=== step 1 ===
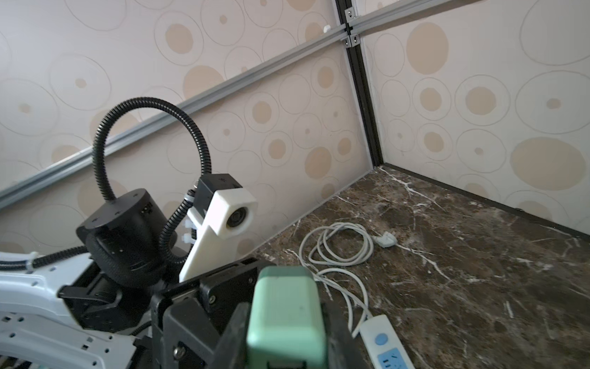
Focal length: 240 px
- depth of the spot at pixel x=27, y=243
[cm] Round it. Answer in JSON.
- {"value_cm": 53}
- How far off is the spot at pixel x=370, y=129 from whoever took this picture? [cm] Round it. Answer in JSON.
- {"value_cm": 82}
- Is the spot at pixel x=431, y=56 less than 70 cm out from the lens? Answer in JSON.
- {"value": true}
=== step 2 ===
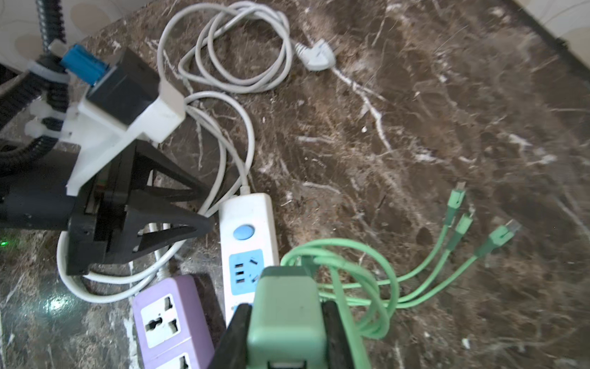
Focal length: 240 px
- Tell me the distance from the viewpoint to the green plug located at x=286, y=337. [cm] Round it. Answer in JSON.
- {"value_cm": 7}
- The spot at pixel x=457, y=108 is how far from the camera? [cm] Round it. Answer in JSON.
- {"value_cm": 26}
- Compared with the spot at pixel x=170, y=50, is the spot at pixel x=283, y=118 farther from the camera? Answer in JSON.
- {"value": false}
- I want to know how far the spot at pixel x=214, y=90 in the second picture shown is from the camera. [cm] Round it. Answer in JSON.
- {"value_cm": 31}
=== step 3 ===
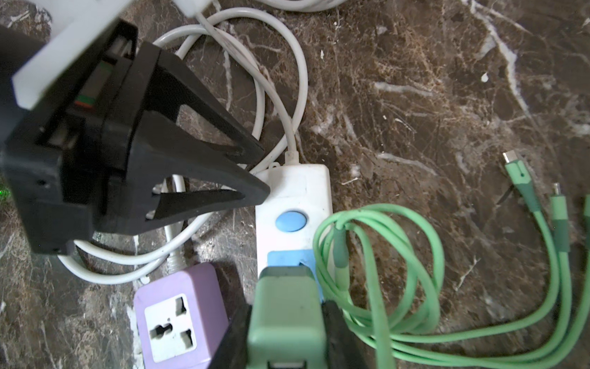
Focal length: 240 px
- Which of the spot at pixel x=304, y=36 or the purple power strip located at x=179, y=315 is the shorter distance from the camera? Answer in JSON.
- {"value": "purple power strip located at x=179, y=315"}
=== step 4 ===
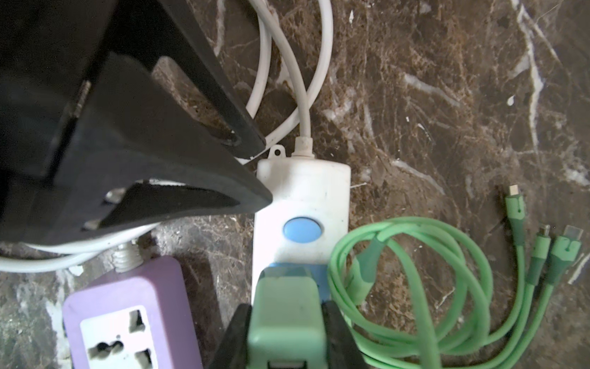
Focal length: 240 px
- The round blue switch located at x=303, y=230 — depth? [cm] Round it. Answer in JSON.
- {"value_cm": 12}
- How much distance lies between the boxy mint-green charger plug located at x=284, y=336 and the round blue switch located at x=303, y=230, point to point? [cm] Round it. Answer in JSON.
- {"value_cm": 6}
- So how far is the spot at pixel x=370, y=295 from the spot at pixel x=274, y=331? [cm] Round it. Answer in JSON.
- {"value_cm": 11}
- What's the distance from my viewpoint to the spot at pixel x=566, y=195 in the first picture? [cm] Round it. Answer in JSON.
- {"value_cm": 46}
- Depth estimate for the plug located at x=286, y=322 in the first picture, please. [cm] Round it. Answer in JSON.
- {"value_cm": 8}
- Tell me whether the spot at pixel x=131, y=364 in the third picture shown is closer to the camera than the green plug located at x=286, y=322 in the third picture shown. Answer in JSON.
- {"value": false}
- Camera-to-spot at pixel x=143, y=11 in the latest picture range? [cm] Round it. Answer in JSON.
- {"value_cm": 7}
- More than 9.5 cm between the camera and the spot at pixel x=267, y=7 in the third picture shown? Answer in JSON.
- {"value": true}
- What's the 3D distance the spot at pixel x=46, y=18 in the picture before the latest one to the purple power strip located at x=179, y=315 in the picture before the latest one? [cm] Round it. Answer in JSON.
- {"value_cm": 36}
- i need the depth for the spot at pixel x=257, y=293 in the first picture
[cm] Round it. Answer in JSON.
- {"value_cm": 9}
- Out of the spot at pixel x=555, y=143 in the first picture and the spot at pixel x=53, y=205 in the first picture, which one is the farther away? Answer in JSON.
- {"value": "spot at pixel x=53, y=205 in the first picture"}
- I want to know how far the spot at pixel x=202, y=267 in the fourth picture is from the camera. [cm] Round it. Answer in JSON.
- {"value_cm": 15}
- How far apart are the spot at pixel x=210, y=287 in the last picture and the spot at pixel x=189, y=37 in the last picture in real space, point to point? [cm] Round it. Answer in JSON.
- {"value_cm": 13}
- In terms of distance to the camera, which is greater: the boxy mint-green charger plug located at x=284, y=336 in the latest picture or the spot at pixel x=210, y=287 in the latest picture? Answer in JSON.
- {"value": "spot at pixel x=210, y=287 in the latest picture"}
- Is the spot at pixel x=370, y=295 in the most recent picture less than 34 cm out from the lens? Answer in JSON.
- {"value": true}
